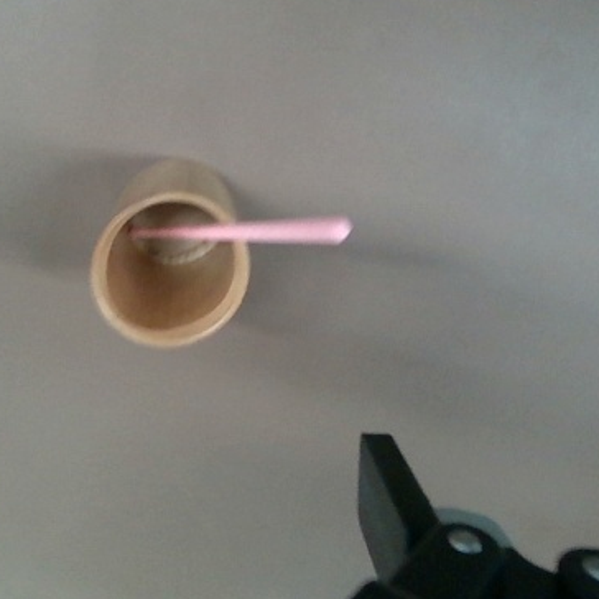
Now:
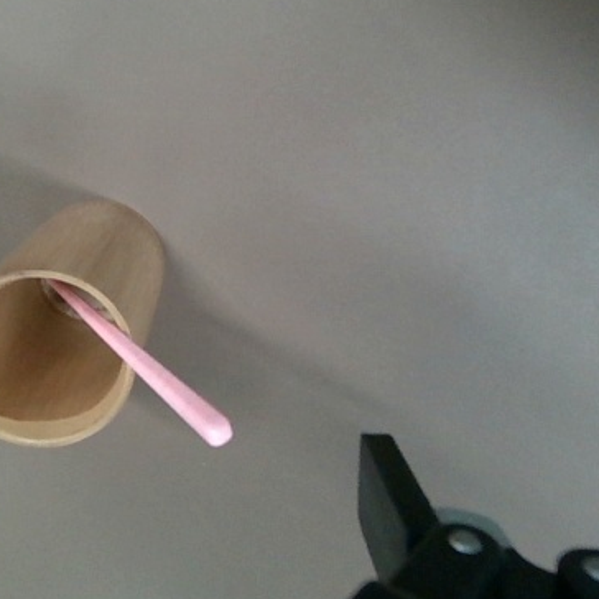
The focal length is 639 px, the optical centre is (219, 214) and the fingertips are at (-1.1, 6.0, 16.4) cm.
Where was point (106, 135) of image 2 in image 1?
[152, 103]
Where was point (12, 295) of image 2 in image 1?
[121, 253]
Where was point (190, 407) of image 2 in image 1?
[312, 224]
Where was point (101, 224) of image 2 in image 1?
[175, 169]
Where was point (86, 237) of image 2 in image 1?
[170, 176]
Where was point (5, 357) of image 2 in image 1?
[135, 297]
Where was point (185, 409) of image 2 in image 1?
[307, 231]
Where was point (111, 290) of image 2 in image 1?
[208, 196]
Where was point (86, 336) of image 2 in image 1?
[188, 271]
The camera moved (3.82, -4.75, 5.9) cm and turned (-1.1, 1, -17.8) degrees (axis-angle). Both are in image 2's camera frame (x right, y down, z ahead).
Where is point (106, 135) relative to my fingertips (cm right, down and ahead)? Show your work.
Same point in image 1: (152, 103)
Lens distortion: small
With the camera's turn undone = (152, 103) rotated by (1.1, -1, 17.8) degrees = (180, 73)
Shift in x = 180 − 106 = 74 px
Pixels from centre = 180 − 219 = -39 px
Depth = (focal length × move right − pixels from centre × move ahead) ÷ shift = (639 × 3.82 − (-39) × 5.9) ÷ 74 = (2440.98 − (-230.1)) ÷ 74 = 2671.08 ÷ 74 = 36.1 cm
Right of the camera = (x − centre x) × depth ÷ focal length = (106 − 219) × 36.1 ÷ 639 = -6.4 cm
Down from the camera = (y − centre y) × depth ÷ focal length = (135 − 214) × 36.1 ÷ 639 = -4.5 cm
Offset = (right, down, depth) − fingertips = (-6.4, -4.5, 36.1) − (-1.1, 6.0, 16.4) = (-5.3, -10.5, 19.7) cm
Would the fingertips close on that exact spot? no
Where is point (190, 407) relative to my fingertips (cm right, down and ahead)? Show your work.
Same point in image 1: (312, 224)
Lens distortion: small
With the camera's turn undone = (312, 224) rotated by (1.1, -1, 17.8) degrees = (295, 238)
Shift in y = 238 − 407 = -169 px
Pixels from centre = 238 − 214 = 24 px
Depth = (focal length × move down − pixels from centre × move ahead) ÷ shift = (639 × (-4.75) − 24 × 5.9) ÷ (-169) = (-3035.25 − 141.6) ÷ (-169) = -3176.85 ÷ (-169) = 18.8 cm
Right of the camera = (x − centre x) × depth ÷ focal length = (190 − 219) × 18.8 ÷ 639 = -0.9 cm
Down from the camera = (y − centre y) × depth ÷ focal length = (407 − 214) × 18.8 ÷ 639 = 5.7 cm
Offset = (right, down, depth) − fingertips = (-0.9, 5.7, 18.8) − (-1.1, 6.0, 16.4) = (0.2, -0.3, 2.4) cm
Would the fingertips close on that exact spot? no
